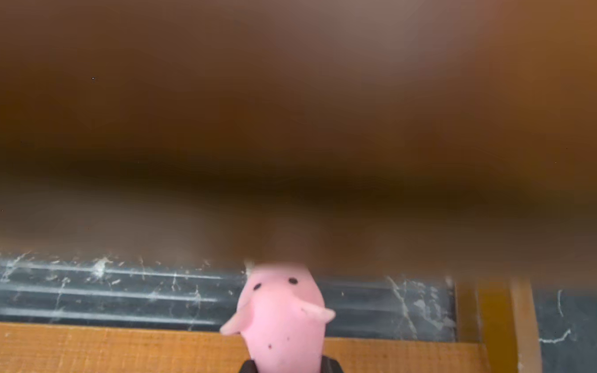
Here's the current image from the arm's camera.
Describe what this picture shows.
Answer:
A pink toy that looks like a pig is held at the bottom of the view, in front of a dark surface with white vein-like marks and some orange-brown wood-like strips, while a large blurry brown object blocks the upper part.
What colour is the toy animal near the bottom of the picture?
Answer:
The toy animal is pink.
How far away from the viewer does the pig at [279, 327] sit?
Answer:
approx. 3.3 inches
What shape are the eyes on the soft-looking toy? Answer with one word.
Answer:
Round
What distance separates the pig at [279, 327] from pixel [558, 319]?
Answer:
approx. 7.3 inches
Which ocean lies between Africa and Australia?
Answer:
The Indian Ocean lies between Africa and Australia.
